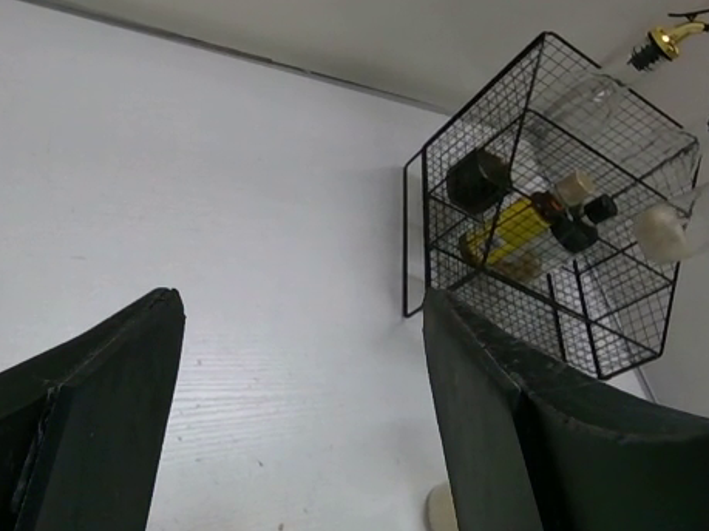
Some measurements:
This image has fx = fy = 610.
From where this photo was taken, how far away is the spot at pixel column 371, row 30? About 73.6 cm
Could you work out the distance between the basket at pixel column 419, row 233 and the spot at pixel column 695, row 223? About 27.7 cm
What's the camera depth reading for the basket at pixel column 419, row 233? About 70.2 cm
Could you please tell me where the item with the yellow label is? It is inside the black wire basket, among some other containers.
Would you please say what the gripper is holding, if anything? The gripper isn't holding anything; its jaws are open and empty.
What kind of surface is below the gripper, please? A plain white, table-like surface.
